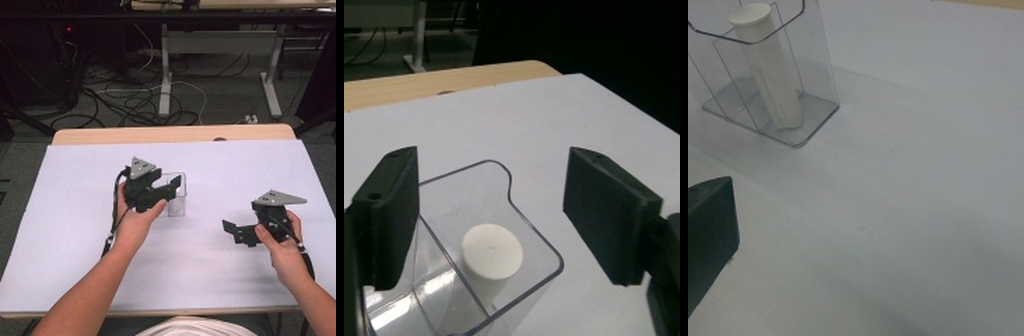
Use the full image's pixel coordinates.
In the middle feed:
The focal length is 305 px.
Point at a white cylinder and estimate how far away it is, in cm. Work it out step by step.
Pixel: (493, 254)
Opposite edges: (469, 281), (508, 231)
Size in the image = sqrt((508 - 469)^2 + (281 - 231)^2) = 63 px
Actual size: about 3.0 cm
Distance = focal length * actual size / size in the image = 305 * 3.0 / 63 = 14.5 cm
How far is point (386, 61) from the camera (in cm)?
180.8
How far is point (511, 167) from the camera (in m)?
0.313
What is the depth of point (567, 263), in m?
0.240
